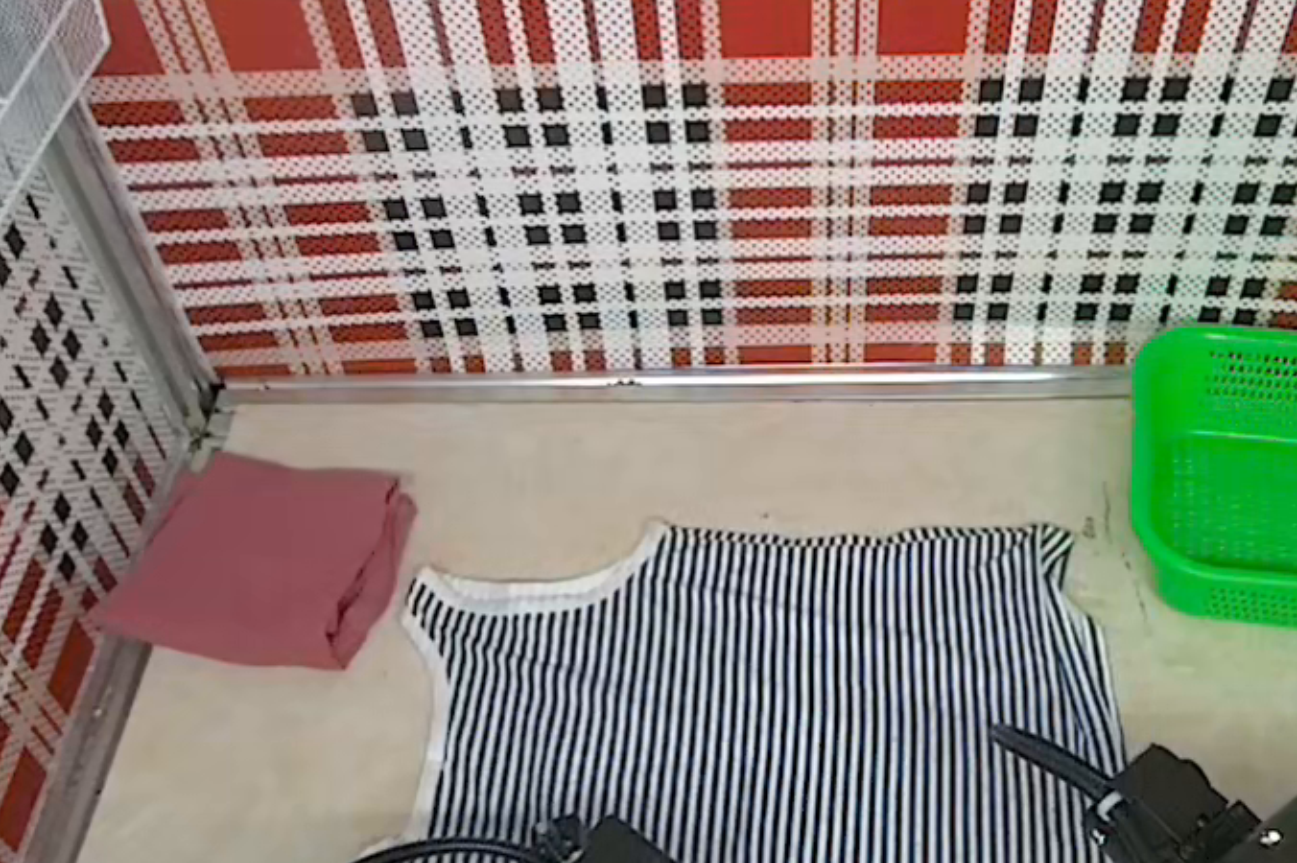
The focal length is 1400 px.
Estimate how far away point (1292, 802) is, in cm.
66.9
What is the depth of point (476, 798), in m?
0.980
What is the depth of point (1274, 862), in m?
0.631
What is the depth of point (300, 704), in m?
1.037
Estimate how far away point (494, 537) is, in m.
1.131
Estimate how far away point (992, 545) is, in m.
1.113
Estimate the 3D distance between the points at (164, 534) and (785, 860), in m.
0.565
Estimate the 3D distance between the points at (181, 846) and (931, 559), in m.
0.577
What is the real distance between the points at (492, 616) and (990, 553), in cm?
39.0
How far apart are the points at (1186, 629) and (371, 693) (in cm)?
61.6
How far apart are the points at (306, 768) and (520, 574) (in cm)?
21.0
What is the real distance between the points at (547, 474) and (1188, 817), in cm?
65.9
